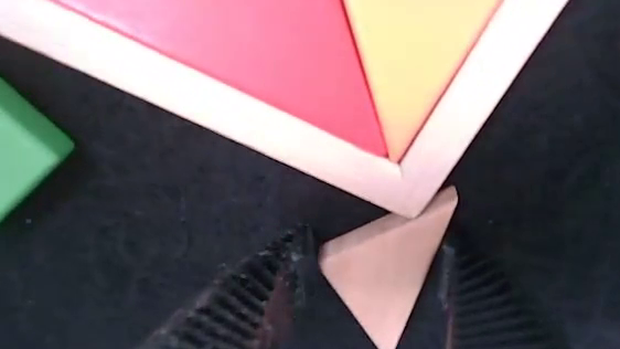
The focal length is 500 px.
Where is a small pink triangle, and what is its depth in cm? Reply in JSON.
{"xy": [386, 277], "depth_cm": 11.6}
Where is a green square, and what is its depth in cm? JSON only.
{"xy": [22, 157], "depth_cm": 10.2}
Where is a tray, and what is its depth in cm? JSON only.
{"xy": [220, 105], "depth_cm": 9.6}
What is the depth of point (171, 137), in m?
0.107
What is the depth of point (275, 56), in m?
0.090
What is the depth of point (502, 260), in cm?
11.6
